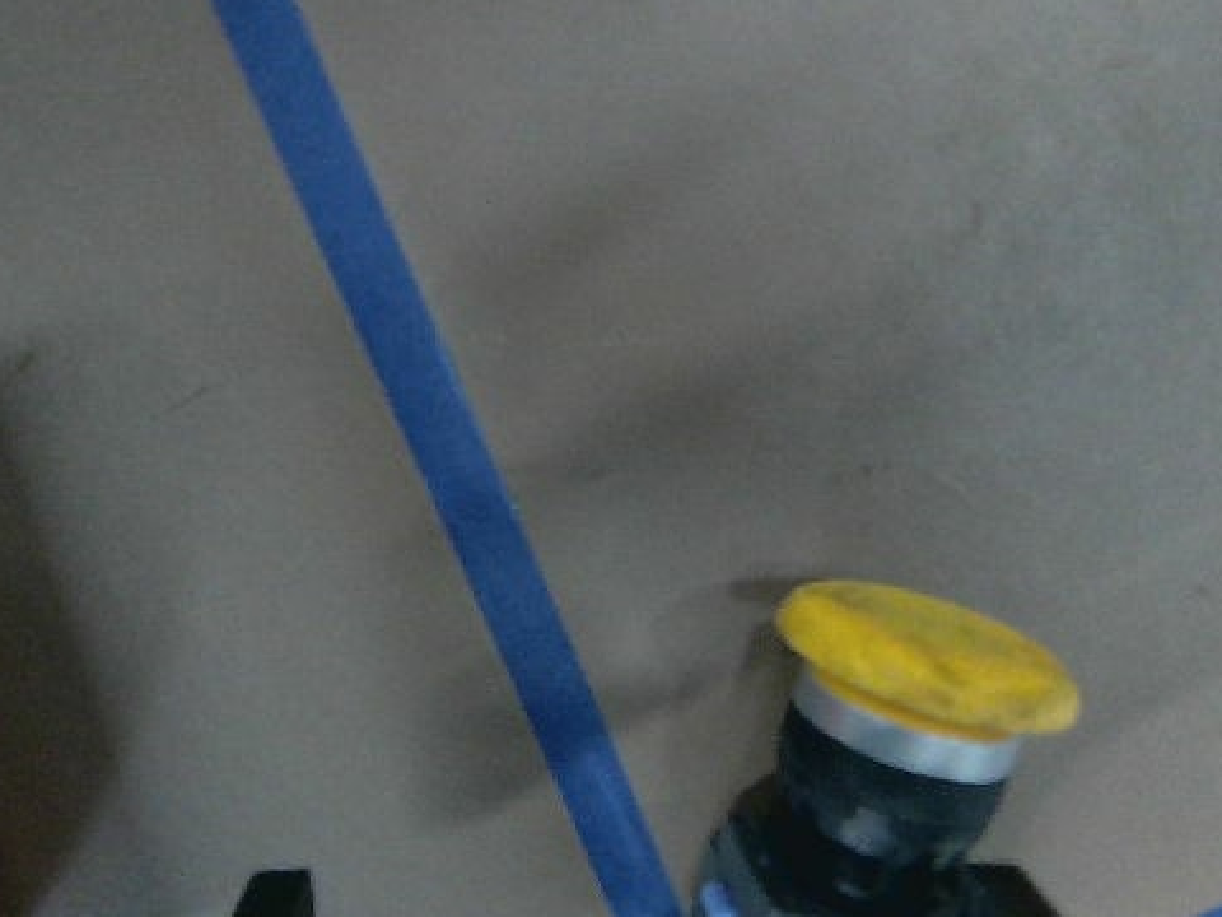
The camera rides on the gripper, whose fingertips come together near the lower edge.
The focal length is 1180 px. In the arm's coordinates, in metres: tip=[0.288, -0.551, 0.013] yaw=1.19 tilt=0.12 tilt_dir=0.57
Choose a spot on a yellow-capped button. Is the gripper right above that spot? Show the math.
Yellow-capped button: pixel (912, 658)
Spot straight below the gripper: (626, 840)
Gap right in the image ~ 0.029 m
Gap up in the image ~ 0.038 m
Image right, in the arm's axes = (cos(yaw), sin(yaw)) = (cos(1.19), sin(1.19)) = (0.372, 0.928)
Image up, in the arm's axes = (-sin(yaw), cos(yaw)) = (-0.928, 0.372)
Move = gap right * image right + gap up * image up = 0.029 * (0.372, 0.928) + 0.038 * (-0.928, 0.372) = (-0.024, 0.041) m
New position = tip + move = (0.288, -0.551) + (-0.024, 0.041) = (0.264, -0.510) m
Distance to move = sqrt((-0.024)**2 + 0.041**2) = 0.048 m
Lined up (within 0.02 m)? 0.048 >= 0.02, so no
